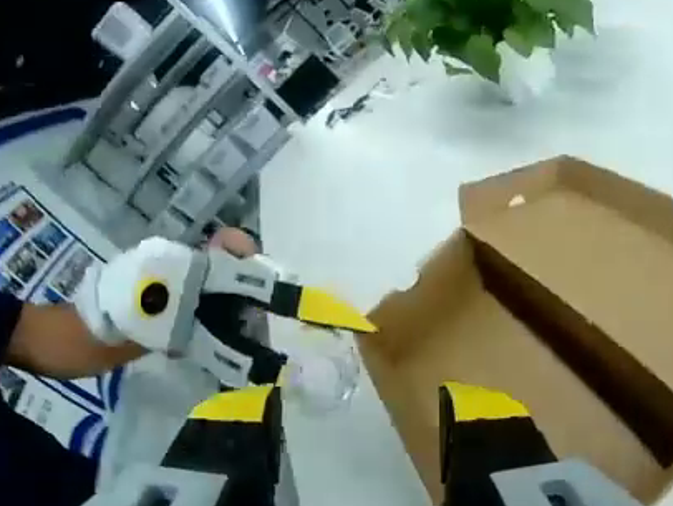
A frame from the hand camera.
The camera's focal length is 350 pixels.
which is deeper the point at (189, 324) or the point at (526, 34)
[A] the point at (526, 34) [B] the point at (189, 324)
[A] the point at (526, 34)
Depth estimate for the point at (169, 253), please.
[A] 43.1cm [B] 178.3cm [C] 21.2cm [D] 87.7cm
[C] 21.2cm
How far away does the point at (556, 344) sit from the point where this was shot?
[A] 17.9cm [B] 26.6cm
[B] 26.6cm
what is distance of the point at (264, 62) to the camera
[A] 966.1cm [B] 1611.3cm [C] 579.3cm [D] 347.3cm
[C] 579.3cm
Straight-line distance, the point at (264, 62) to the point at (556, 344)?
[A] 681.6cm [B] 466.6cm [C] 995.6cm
[A] 681.6cm
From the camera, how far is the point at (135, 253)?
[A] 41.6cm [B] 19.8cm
[B] 19.8cm
